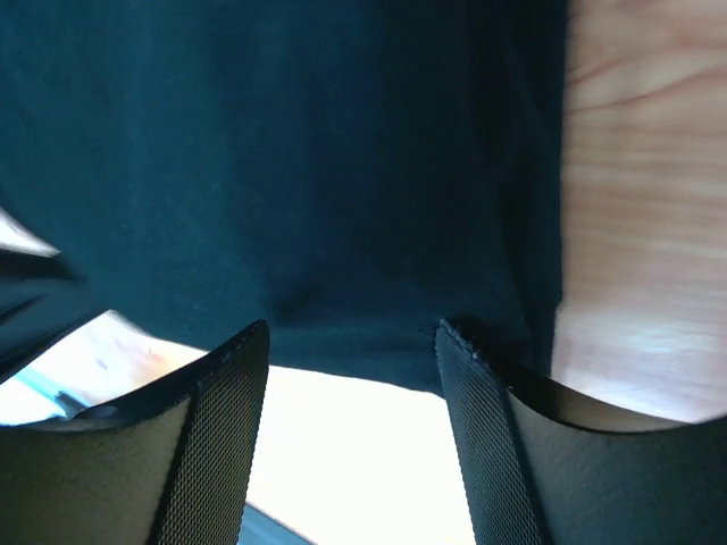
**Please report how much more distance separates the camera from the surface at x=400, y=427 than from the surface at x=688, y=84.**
11.4 cm.

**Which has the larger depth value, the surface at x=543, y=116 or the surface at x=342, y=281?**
The surface at x=342, y=281.

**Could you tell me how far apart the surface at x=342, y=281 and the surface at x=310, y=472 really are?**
17.9 cm.

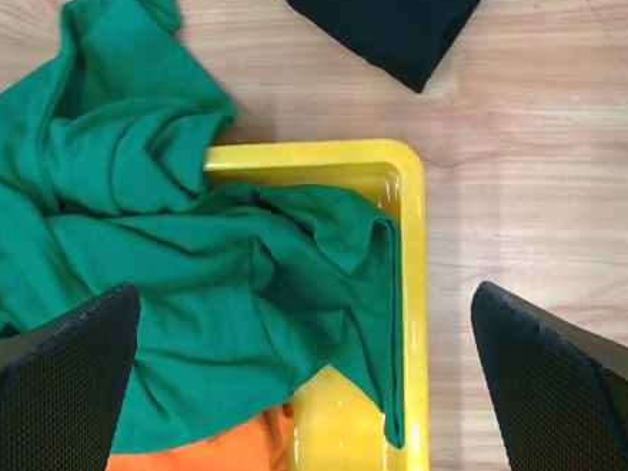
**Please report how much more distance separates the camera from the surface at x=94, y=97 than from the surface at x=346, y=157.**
5.9 cm.

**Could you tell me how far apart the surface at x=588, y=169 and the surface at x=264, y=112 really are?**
18.9 cm.

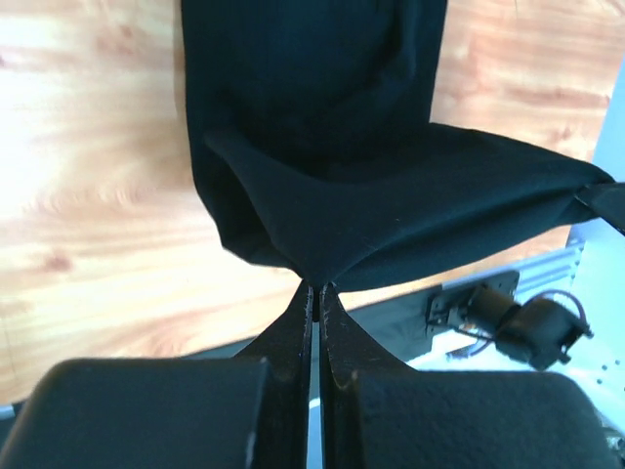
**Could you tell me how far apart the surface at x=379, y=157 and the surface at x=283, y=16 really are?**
13.9 cm.

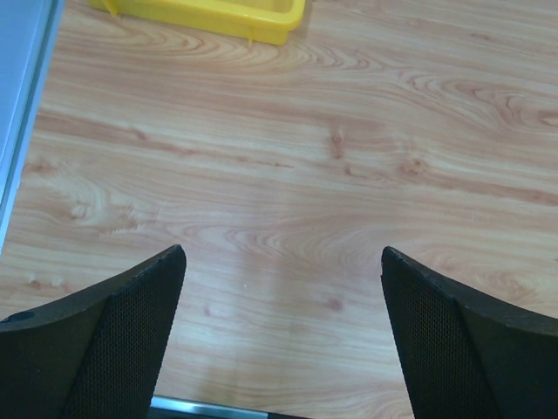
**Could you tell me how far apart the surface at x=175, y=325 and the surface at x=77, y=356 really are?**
29.0 cm.

